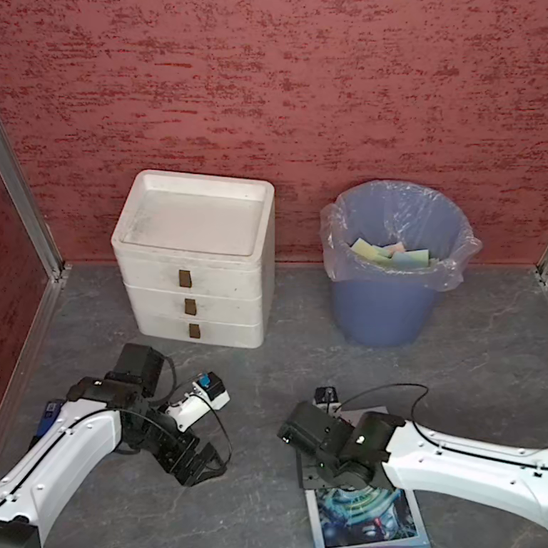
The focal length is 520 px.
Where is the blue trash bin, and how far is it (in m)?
(383, 307), 0.983 m
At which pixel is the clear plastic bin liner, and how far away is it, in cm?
(382, 230), 106.3 cm
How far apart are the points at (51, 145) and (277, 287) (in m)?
0.55
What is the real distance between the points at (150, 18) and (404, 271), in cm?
58.3
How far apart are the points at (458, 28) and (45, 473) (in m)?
0.88
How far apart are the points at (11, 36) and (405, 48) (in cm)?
66.2
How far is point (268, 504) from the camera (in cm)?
87.8
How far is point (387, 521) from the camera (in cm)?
85.5
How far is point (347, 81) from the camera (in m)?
0.92
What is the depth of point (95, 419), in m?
0.57
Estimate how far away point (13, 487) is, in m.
0.47
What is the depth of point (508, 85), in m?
0.93
